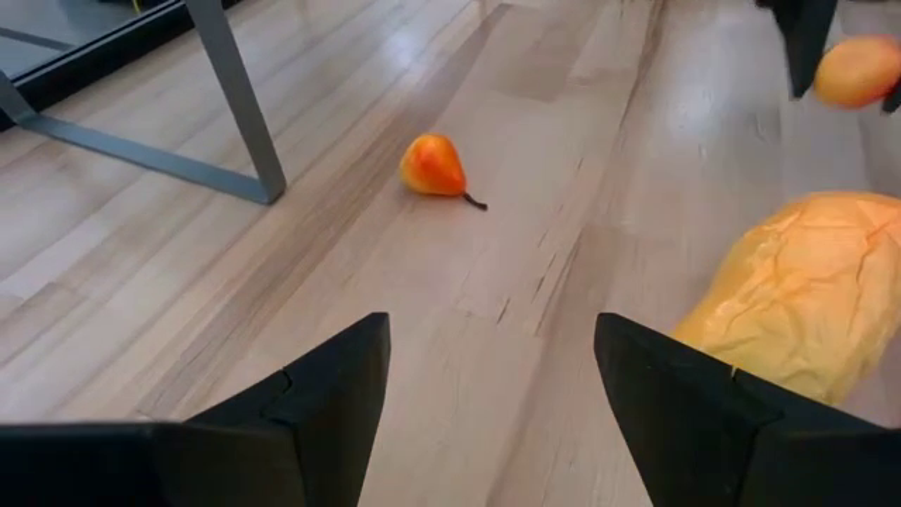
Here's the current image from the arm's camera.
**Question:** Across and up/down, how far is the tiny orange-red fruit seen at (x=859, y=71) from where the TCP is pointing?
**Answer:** 6.4 inches to the right, then 2.5 inches up

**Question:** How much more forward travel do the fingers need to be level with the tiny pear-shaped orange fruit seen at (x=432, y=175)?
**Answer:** About 5.5 inches

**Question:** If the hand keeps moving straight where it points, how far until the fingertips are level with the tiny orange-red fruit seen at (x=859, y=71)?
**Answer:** About 4.5 inches

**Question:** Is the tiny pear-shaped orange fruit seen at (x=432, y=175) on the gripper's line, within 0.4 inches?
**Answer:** Nope

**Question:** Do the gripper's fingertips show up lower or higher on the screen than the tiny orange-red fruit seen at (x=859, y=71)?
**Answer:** Lower

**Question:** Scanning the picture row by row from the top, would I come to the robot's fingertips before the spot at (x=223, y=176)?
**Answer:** Nope

